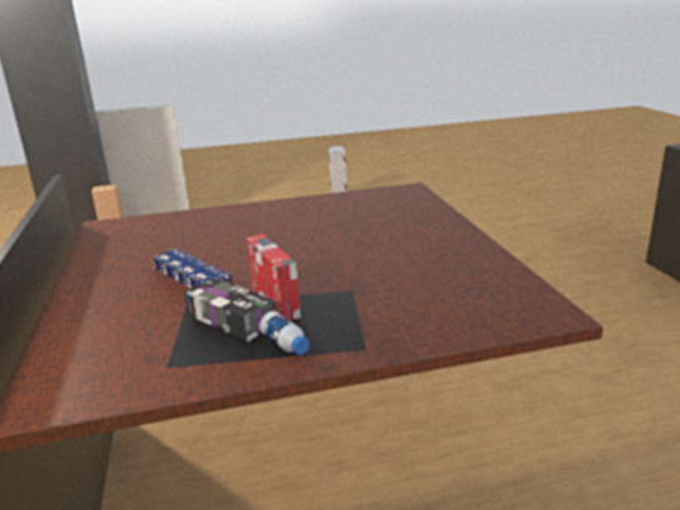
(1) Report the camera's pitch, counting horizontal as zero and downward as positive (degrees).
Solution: 24 deg
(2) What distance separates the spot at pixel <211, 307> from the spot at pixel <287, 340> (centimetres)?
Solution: 19.1 cm
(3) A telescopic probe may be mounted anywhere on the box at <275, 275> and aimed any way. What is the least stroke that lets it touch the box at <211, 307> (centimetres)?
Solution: 1.1 cm
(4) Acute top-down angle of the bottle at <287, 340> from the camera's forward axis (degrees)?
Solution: 36 deg
